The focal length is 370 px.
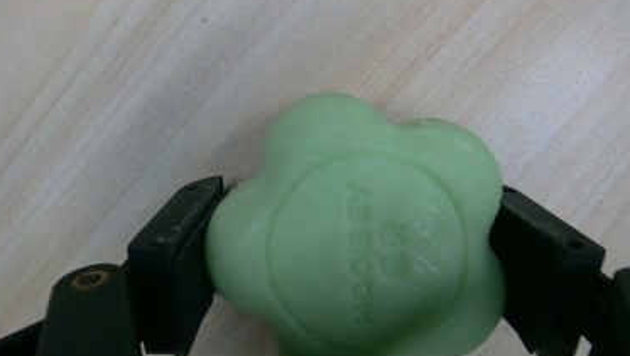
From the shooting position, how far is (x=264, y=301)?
0.07 meters

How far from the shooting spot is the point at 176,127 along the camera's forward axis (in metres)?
0.10

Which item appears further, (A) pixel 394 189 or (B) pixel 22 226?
(B) pixel 22 226

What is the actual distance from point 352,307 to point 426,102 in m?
0.07

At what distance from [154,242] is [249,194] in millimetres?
18

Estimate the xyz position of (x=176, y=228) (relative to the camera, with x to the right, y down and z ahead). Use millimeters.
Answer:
(-26, 10, 69)

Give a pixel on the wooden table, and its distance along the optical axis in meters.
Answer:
(81,78), 0.104 meters

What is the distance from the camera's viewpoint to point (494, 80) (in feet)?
0.35

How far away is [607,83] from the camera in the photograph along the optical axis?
0.11 metres

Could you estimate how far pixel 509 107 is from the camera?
0.347ft

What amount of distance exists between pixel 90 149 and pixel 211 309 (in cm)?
5.8

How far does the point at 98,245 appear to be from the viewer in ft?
0.35

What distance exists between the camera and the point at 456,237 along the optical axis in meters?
0.07

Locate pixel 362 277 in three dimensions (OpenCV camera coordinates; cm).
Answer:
(0.8, 1.7, 6.4)

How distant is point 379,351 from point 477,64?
3.26 inches

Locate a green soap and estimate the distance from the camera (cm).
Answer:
(357, 250), 6.3 cm

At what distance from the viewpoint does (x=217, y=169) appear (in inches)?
4.16
